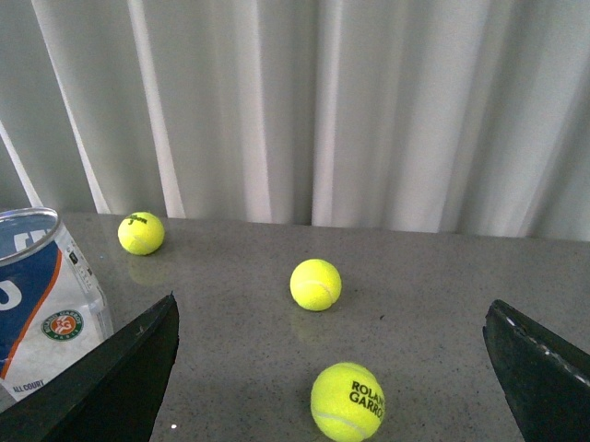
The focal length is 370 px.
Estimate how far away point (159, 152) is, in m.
0.638
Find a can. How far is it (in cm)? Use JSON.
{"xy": [53, 308], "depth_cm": 26.4}
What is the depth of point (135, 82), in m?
0.603
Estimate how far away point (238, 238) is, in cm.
66.0
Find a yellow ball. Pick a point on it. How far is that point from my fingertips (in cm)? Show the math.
Where the fingertips would meet: at (324, 307), depth ≈ 10.0 cm
Yellow ball: at (347, 393), depth ≈ 32.1 cm
Ahead = object depth - fingertip depth = 32.1 - 10.0 = 22.1 cm
Right of the fingertips ≈ 3.7 cm
Down from the fingertips ≈ 12.5 cm
Total distance = √(ahead² + right² + down²) = √(22.1² + 3.7² + 12.5²) = 25.7 cm
